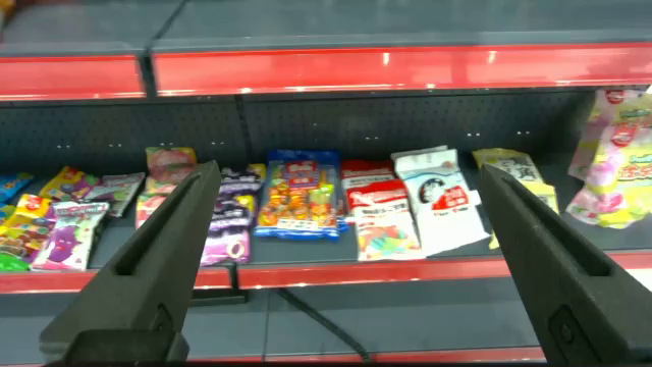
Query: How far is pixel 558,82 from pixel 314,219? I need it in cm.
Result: Estimated: 43.6 centimetres.
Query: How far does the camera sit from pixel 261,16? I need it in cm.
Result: It's 37.3 centimetres away.
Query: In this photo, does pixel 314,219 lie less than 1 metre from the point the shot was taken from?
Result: yep
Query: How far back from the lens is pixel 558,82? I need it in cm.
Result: Somewhere near 33.0 centimetres.
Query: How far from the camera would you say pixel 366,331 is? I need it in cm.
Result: Looks like 91.1 centimetres.
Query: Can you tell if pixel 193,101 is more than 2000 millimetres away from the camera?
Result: nope
